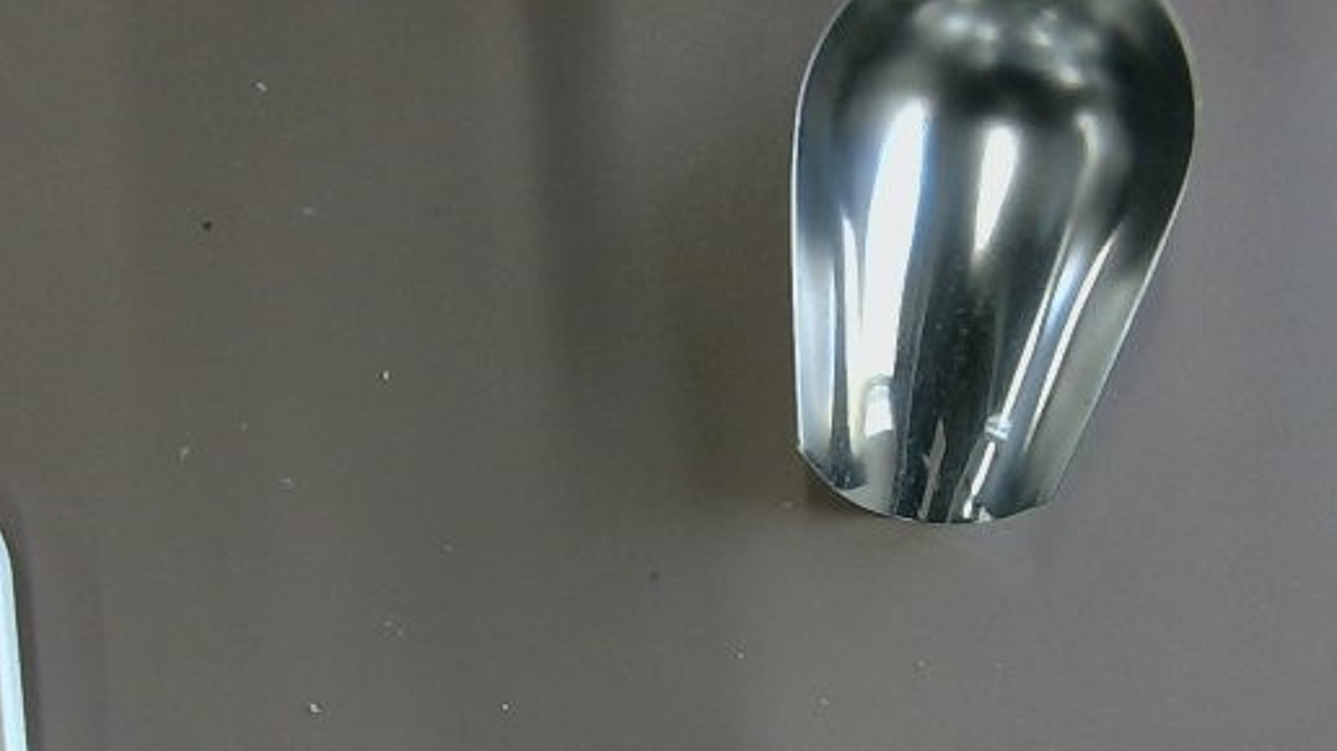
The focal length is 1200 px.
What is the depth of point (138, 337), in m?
0.354
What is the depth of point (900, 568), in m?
0.333
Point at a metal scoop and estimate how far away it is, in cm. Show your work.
Position in the image: (996, 107)
Edge pixels: (794, 220), (1169, 220)
Apparent size = 1169 - 794 = 375 px
True size ~ 9.2 cm
Distance from the camera = focal length * true size / apparent size = 1200 * 9.2 / 375 = 29.4 cm
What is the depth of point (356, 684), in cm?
34.8
